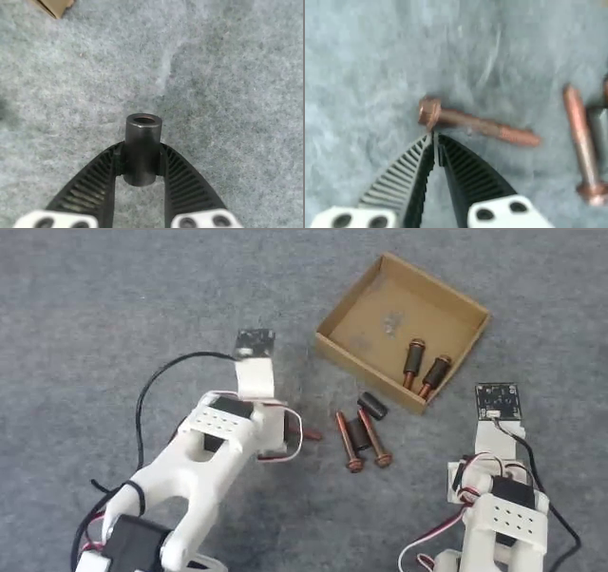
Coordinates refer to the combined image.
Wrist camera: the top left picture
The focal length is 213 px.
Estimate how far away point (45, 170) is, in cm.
13.9
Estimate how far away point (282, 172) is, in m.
0.152
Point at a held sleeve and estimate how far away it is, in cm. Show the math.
Location: (141, 135)
Edge pixels: (140, 186), (142, 113)
Apparent span = sqrt((142 - 140)^2 + (186 - 113)^2) = 73 px
True span ≈ 4.0 cm
Depth = focal length * true span / apparent span = 213 * 4.0 / 73 = 11.7 cm
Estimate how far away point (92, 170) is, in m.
0.100
